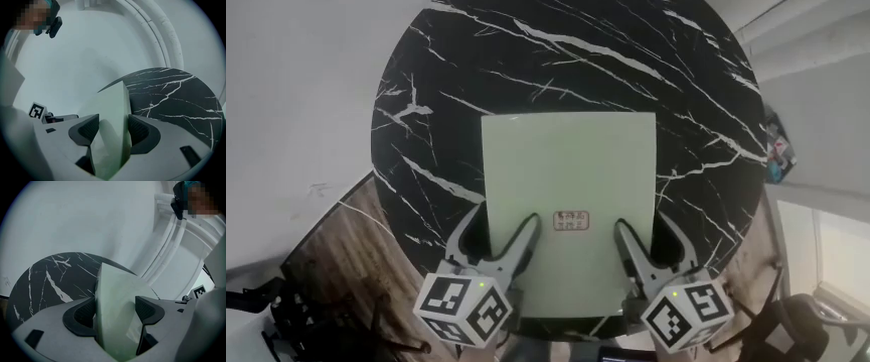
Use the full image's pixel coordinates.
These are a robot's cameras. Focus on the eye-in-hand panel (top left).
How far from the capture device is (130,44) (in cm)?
54.5

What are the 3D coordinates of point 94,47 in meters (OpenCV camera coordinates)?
(-0.198, -0.468, 0.477)

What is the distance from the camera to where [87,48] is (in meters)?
0.464

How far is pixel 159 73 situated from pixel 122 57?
1.554 ft

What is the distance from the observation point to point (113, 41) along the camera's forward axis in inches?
19.69

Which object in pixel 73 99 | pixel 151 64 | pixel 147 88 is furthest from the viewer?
pixel 151 64

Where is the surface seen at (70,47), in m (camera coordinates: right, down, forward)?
(-0.473, -0.480, 0.408)

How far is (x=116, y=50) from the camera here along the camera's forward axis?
53.4cm

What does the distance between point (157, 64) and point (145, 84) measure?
0.723m

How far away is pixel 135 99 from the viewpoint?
0.191 metres

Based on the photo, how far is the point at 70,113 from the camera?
0.585 m

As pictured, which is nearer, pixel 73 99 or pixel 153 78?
pixel 153 78

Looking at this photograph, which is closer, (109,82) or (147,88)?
(147,88)

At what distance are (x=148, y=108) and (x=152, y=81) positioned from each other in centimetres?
14.8

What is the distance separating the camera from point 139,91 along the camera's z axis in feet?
0.687

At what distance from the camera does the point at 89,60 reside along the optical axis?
1.660 ft

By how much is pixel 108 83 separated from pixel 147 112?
532mm
